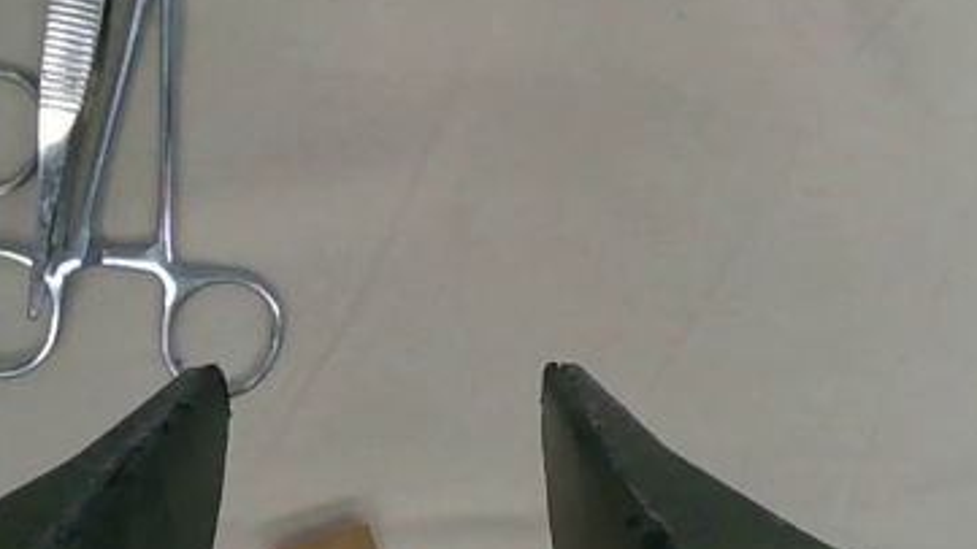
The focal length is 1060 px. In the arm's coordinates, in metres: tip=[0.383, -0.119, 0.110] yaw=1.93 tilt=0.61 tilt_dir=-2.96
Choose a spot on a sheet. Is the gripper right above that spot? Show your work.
Sheet: at (889, 169)
Spot straight below the gripper: (351, 213)
Gap right in the image ≈ 0.130 m
Gap up in the image ≈ 0.008 m
Image right, in the arm's axes = (cos(yaw), sin(yaw)) = (cos(1.93), sin(1.93)) = (-0.352, 0.936)
Image up, in the arm's axes = (-sin(yaw), cos(yaw)) = (-0.936, -0.352)
Move = gap right × image right + gap up × image up = 0.130 × (-0.352, 0.936) + 0.008 × (-0.936, -0.352) = (-0.053, 0.119) m
New position = tip + move = (0.383, -0.119) + (-0.053, 0.119) = (0.330, 0.000) m
Length of the move = √((-0.053)² + 0.119²) = 0.130 m
Lined up (within 0.02 m)? 0.130 ≥ 0.02, so no
